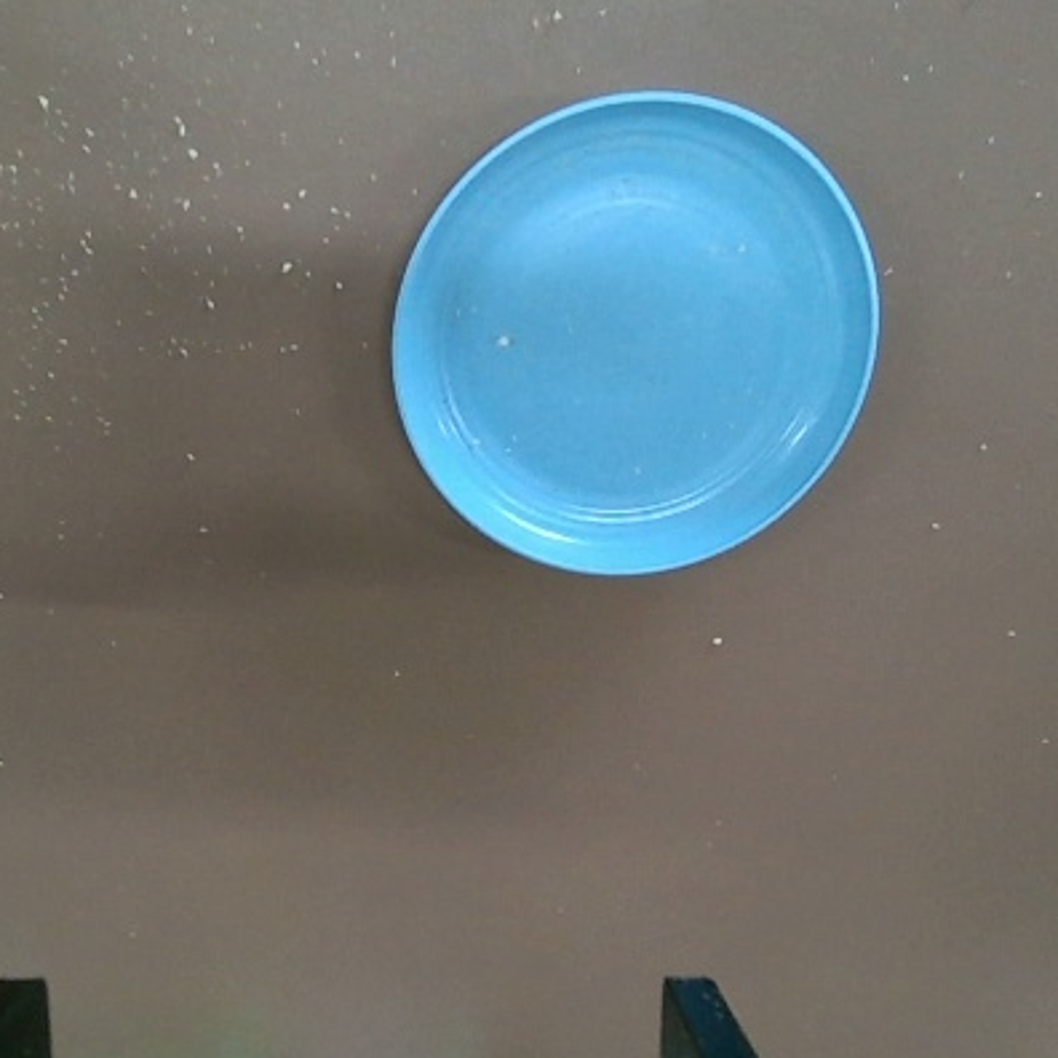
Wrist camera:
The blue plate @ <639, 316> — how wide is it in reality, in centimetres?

19.9 centimetres.

